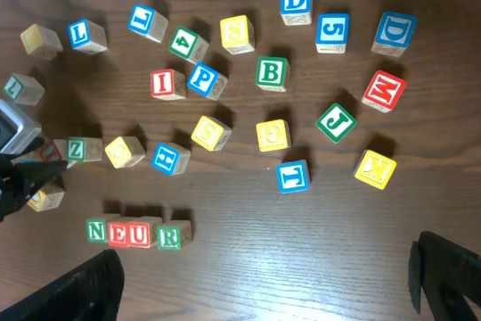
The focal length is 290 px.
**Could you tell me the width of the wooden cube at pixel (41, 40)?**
About 0.046 m.

